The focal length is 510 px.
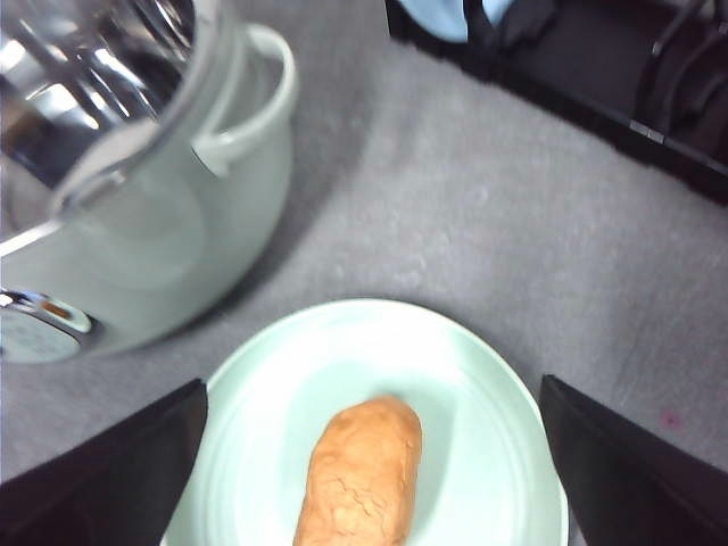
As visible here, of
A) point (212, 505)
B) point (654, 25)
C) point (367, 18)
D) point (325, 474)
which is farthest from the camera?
point (367, 18)

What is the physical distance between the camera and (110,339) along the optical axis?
27.9 cm

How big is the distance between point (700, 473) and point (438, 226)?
0.862 feet

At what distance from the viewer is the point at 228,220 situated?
10.75 inches

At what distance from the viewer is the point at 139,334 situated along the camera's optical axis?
287 mm

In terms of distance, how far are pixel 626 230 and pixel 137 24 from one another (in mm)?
335

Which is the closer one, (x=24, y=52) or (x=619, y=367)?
(x=619, y=367)

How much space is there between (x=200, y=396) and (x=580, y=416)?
0.272 feet

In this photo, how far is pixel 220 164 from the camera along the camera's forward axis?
24.3cm

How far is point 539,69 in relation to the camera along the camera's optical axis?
363 millimetres

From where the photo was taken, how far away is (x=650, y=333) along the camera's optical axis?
29.1 cm

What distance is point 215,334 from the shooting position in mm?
327

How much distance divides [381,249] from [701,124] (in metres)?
0.212

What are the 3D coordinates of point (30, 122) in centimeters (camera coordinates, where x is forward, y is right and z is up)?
(35.4, -23.6, 10.3)

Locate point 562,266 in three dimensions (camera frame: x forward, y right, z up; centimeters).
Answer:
(31.4, 11.5, 0.3)

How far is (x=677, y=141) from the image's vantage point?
310 millimetres

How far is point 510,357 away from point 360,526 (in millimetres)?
128

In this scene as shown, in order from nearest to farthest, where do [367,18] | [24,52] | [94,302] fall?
[94,302]
[24,52]
[367,18]

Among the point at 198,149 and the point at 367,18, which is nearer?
the point at 198,149

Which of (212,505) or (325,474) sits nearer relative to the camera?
(325,474)

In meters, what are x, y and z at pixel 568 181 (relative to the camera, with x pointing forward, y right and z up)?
(0.337, 0.127, 0.059)

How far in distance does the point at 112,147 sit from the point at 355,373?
0.794ft

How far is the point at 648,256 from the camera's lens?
309mm
